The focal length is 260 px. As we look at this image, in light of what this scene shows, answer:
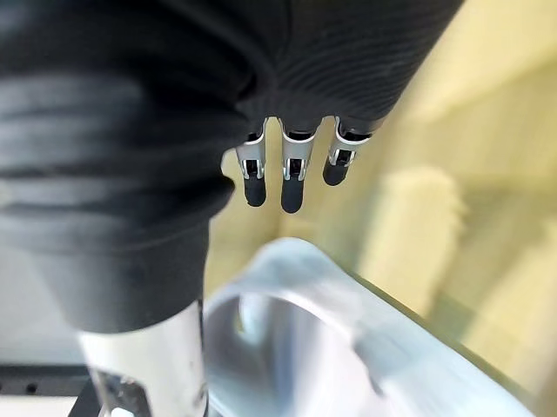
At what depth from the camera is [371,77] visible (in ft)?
0.202

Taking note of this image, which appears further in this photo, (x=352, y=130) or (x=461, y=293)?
(x=352, y=130)

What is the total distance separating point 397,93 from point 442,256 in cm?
5.5

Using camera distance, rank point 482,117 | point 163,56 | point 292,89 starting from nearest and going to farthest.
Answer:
point 163,56 < point 292,89 < point 482,117

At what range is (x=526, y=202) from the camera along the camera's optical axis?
68 millimetres

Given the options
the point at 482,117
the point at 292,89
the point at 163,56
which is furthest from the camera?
the point at 482,117

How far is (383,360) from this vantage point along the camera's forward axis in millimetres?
86

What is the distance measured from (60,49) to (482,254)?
10.4 cm

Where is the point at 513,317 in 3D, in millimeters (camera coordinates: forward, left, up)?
(68, -63, -26)

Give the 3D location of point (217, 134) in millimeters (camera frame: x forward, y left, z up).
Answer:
(50, 10, 16)

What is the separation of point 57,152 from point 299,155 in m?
0.102

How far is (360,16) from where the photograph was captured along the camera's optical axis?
0.045 m

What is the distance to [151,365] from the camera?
0.182ft

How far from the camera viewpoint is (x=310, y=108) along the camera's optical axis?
0.236 feet

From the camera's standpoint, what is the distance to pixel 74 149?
0.039m

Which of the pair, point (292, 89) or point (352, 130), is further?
point (352, 130)

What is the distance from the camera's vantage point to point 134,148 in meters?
0.041

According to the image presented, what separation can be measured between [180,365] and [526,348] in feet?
0.279

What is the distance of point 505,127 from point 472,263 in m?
0.041

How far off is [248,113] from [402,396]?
9.0 centimetres

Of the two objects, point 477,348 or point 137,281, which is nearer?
point 137,281

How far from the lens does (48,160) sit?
39 mm

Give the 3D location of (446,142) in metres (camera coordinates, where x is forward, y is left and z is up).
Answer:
(0.095, -0.064, 0.028)
